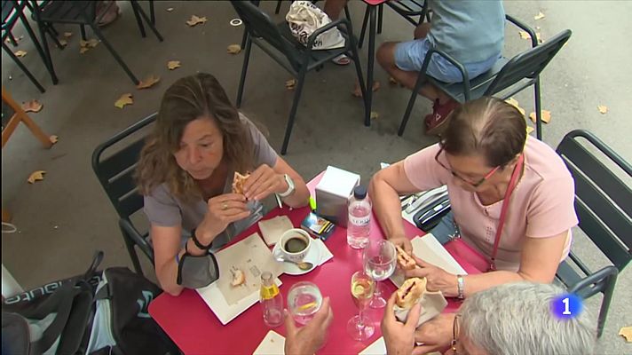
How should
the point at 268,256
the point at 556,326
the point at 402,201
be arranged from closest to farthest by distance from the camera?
the point at 556,326 → the point at 268,256 → the point at 402,201

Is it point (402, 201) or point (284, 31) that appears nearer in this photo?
point (402, 201)

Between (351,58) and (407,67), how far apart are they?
0.37m

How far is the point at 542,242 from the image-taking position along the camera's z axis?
5.49ft

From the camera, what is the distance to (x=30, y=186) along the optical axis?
1142 millimetres

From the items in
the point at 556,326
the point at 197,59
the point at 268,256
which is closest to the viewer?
the point at 556,326

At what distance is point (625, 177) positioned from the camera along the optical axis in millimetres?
3092

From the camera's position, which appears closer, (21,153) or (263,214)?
(21,153)

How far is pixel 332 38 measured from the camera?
324cm

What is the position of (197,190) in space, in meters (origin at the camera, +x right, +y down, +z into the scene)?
(-0.44, 0.05, 1.88)

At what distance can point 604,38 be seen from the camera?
421 cm

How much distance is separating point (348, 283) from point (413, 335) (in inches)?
13.2

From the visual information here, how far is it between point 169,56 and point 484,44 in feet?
8.68

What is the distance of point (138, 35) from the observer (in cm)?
460

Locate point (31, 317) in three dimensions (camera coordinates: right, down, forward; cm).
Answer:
(-88, 43, 158)

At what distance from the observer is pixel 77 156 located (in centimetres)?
357

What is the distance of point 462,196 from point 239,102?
2.39 metres

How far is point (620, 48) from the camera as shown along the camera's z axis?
411 cm

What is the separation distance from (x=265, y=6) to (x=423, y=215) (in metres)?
3.25

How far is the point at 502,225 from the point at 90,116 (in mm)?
3226

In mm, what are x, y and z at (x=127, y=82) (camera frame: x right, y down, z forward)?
(-1539, -778, 4148)

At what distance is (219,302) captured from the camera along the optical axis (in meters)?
1.64

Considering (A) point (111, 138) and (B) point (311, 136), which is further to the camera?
(B) point (311, 136)
